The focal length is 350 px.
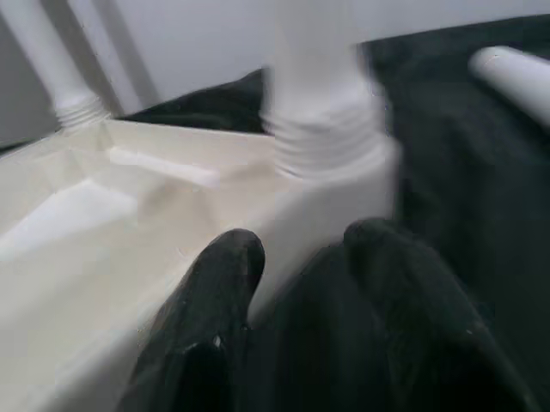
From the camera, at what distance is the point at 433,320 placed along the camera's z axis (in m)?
0.060

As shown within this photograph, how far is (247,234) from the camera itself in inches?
3.70

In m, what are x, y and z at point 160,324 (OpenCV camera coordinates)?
(-0.021, 0.022, 0.063)

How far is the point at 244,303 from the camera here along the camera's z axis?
0.239ft

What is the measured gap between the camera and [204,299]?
0.064 m

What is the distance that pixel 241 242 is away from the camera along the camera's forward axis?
86mm

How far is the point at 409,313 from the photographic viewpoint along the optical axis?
0.216ft

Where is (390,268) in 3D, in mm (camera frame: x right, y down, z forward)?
(25, 14, 75)

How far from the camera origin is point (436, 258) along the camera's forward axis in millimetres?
73

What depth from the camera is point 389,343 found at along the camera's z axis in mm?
72

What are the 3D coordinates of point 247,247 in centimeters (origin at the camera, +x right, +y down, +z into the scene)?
(-0.7, 1.1, 8.5)

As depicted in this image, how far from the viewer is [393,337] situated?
7.0cm
